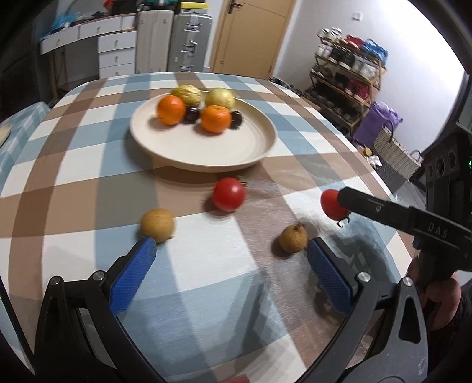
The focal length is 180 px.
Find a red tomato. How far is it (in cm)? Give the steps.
Pixel: (228, 197)
Opposite edges: (221, 210), (236, 179)
Size in the image = √((236 - 221)² + (210 - 179)²) = 34 px
True size ≈ 3.0 cm
Distance from the camera = focal length · true size / size in the image = 180 · 3.0 / 34 = 15.9 cm
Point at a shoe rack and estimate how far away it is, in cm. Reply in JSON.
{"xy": [323, 60], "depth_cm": 125.0}
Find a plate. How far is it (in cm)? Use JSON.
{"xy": [185, 146], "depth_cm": 21.7}
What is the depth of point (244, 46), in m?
1.83
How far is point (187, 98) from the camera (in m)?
0.24
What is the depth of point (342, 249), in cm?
16.8
